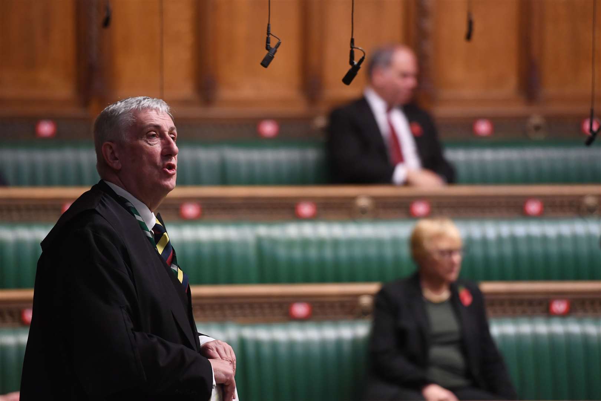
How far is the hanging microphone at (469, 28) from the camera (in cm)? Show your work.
Edges: (471, 12), (468, 41)
Real size across the line of sight ~ 10.8 cm
Apparent size = sqrt((471 - 468)**2 + (41 - 12)**2) = 29 px
Focal length ~ 5300 px
Distance from the camera = focal length * real size / apparent size = 5300 * 10.8 / 29 = 1973.8 cm
